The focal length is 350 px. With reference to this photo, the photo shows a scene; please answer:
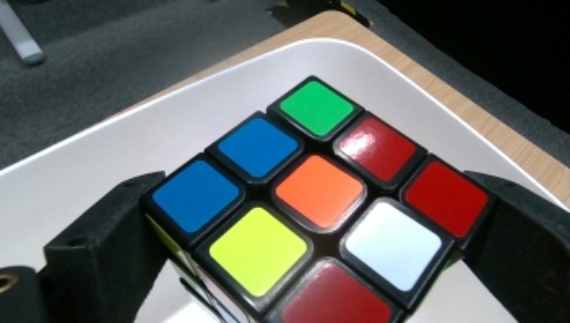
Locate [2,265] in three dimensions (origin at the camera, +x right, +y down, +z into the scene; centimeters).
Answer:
(-13.3, 4.9, 16.0)

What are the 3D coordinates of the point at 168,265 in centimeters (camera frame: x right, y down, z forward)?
(-8.8, 7.8, 26.1)

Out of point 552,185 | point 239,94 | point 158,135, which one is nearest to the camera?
point 158,135

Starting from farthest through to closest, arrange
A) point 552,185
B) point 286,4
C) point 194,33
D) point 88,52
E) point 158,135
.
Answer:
point 286,4, point 194,33, point 88,52, point 552,185, point 158,135

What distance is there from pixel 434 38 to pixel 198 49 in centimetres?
96.4

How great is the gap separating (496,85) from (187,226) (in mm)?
1562

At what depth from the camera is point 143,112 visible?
163 mm

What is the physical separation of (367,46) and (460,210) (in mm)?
412

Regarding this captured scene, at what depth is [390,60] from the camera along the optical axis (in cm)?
44.3

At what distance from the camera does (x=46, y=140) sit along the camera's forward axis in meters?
1.058

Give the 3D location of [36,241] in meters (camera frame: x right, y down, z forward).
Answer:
(-0.121, 0.039, 0.167)

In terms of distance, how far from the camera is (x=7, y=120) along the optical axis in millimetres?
1082

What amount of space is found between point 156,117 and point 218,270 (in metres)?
0.122

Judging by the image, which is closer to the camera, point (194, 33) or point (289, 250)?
point (289, 250)

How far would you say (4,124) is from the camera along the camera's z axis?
107.5cm

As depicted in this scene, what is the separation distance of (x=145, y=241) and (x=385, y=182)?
5.8cm

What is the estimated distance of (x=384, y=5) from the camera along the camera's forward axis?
161.4 cm

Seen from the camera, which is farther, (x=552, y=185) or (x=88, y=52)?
(x=88, y=52)

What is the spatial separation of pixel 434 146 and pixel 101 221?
177mm

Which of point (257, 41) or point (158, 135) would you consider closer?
point (158, 135)

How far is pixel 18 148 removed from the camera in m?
1.031

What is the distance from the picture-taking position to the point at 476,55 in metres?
1.366

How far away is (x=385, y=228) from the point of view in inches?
2.89
